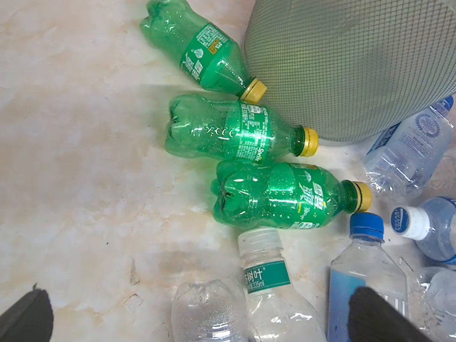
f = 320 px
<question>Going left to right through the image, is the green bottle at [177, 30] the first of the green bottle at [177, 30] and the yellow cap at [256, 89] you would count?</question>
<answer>yes</answer>
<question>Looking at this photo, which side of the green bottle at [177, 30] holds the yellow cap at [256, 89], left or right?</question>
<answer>right</answer>
